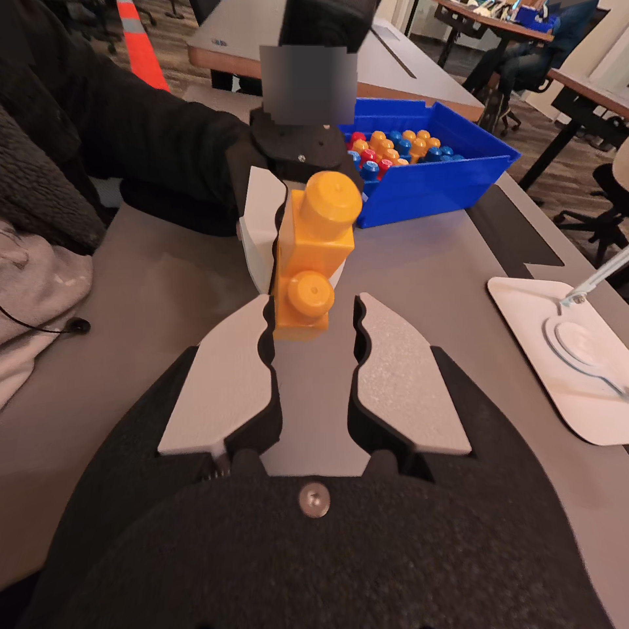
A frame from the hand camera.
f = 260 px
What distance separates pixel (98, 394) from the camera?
21.6 cm
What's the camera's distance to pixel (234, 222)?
34.0 cm
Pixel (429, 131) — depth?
54.5 cm
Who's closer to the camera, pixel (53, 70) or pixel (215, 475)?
Pixel (215, 475)
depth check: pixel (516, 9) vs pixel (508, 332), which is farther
Pixel (516, 9)
